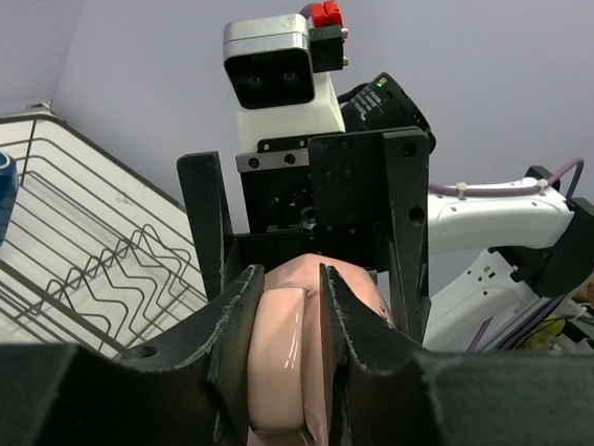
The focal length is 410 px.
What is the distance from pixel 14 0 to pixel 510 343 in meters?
1.016

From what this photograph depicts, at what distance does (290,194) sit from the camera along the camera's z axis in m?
0.234

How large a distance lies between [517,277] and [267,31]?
397 millimetres

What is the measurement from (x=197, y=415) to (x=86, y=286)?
56.1 cm

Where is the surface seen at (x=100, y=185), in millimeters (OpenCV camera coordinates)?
(-348, -66, 733)

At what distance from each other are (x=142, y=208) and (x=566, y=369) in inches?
30.51

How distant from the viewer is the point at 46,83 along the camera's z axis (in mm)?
812

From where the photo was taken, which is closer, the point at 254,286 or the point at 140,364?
the point at 140,364

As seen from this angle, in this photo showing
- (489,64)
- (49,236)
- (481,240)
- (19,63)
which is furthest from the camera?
(19,63)

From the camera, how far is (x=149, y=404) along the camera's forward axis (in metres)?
0.050

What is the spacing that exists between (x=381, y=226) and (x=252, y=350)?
0.415 feet

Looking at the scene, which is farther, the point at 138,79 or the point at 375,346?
the point at 138,79

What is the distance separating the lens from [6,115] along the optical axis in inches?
30.44

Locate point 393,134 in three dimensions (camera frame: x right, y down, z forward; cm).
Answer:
(4.9, -4.5, 20.6)

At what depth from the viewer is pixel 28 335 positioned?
0.462 m

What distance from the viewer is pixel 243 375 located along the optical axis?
104mm

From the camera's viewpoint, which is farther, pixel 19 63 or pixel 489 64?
pixel 19 63

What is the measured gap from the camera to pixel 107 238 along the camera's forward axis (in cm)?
64.5

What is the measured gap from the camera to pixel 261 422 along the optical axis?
4.30 inches

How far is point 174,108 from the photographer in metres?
0.801

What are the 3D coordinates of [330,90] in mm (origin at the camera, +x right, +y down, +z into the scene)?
(18, -70, 216)

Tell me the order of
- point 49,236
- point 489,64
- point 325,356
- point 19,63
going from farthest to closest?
point 19,63 > point 489,64 > point 49,236 > point 325,356

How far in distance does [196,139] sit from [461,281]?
567 mm
